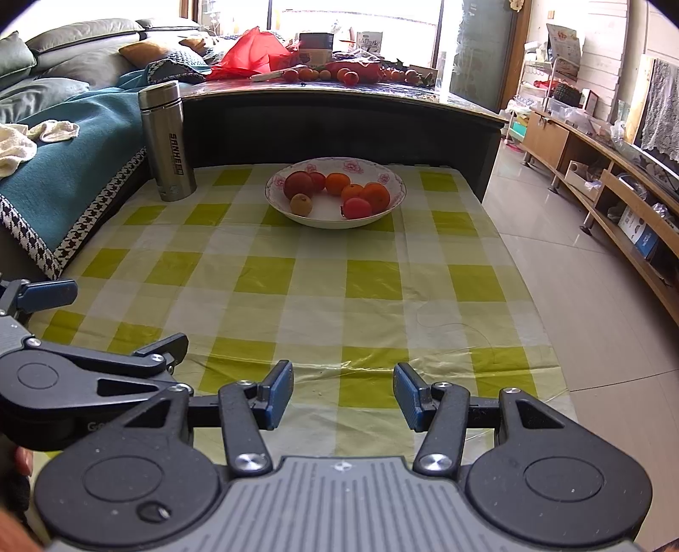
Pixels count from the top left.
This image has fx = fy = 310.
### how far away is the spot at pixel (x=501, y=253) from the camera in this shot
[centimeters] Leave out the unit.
35.3

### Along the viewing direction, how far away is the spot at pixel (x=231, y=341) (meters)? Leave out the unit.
0.264

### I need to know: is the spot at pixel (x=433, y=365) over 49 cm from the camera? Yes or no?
no

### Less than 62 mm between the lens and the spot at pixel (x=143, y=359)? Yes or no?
no

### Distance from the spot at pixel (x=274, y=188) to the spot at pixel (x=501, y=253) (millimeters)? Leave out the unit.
306

